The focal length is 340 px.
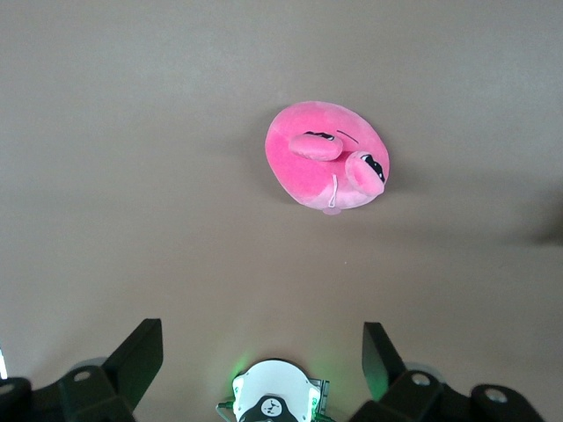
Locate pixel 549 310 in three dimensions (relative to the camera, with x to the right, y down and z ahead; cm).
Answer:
(46.5, 16.8, 59.3)

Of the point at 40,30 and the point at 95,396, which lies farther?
the point at 40,30

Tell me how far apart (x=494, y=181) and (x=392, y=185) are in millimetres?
159

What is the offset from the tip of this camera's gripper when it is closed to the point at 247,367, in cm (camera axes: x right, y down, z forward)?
(-6.5, 25.4, 54.0)

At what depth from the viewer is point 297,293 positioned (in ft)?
2.101

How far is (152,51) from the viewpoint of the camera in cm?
54.0

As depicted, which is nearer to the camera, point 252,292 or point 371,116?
point 371,116

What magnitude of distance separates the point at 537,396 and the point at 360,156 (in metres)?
0.621

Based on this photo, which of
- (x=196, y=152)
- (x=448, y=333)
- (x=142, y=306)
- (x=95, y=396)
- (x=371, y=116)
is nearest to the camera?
(x=95, y=396)

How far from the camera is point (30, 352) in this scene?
2.505 ft

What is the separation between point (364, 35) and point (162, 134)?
359 mm

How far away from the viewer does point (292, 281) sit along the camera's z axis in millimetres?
635

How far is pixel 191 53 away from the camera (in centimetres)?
53.5

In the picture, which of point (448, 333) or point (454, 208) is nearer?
point (454, 208)

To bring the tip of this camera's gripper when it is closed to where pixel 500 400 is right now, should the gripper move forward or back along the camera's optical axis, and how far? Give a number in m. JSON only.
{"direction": "back", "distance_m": 0.070}

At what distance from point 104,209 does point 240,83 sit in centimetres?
34.7

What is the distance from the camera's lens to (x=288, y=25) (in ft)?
1.665

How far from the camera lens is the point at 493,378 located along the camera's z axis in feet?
2.115

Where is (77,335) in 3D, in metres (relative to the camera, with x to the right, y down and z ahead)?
(-0.448, 0.262, 0.733)

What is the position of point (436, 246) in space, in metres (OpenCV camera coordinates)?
(0.262, 0.055, 0.584)

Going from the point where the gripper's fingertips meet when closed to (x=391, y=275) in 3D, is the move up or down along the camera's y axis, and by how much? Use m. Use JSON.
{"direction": "down", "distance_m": 0.047}

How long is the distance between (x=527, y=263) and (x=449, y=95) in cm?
31.5

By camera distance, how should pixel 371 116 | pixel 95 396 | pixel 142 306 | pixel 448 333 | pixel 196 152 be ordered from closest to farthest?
pixel 95 396, pixel 371 116, pixel 196 152, pixel 448 333, pixel 142 306

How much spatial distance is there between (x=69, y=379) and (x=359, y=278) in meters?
0.557

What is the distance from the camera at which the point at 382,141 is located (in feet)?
1.779

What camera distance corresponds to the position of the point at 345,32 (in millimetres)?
501

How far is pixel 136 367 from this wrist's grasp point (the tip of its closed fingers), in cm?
5.9
